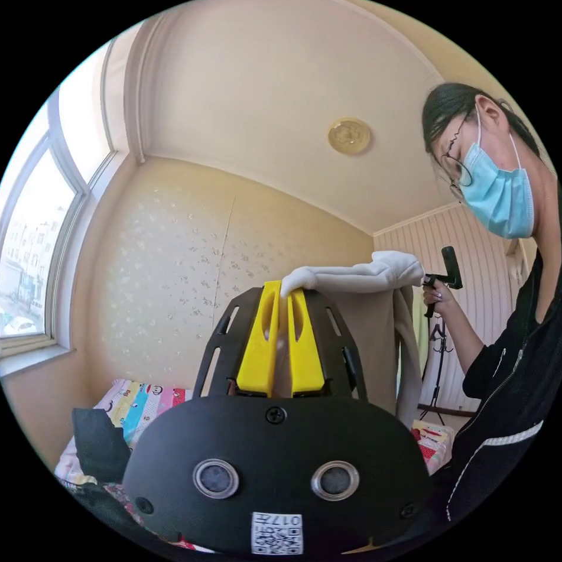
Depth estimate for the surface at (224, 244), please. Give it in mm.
Roughly 1729 mm.
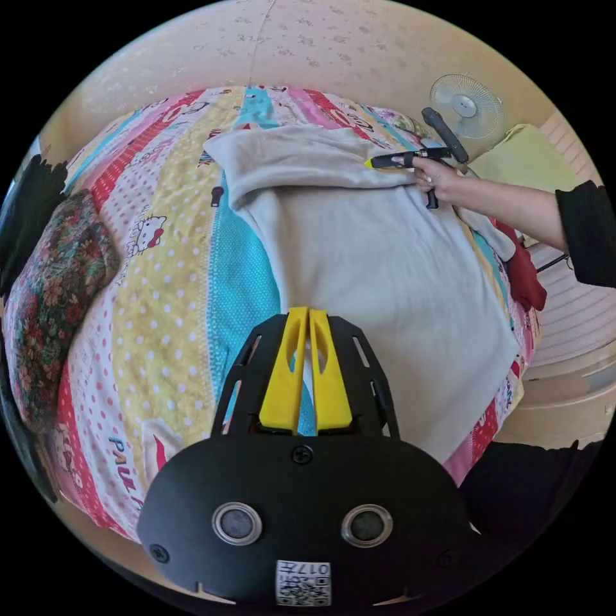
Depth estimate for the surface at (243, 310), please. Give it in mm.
Roughly 182 mm.
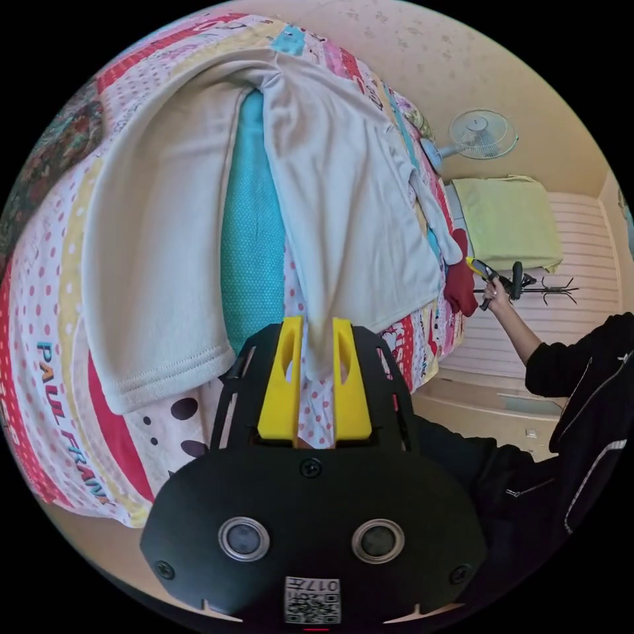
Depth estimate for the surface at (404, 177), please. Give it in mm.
Roughly 436 mm.
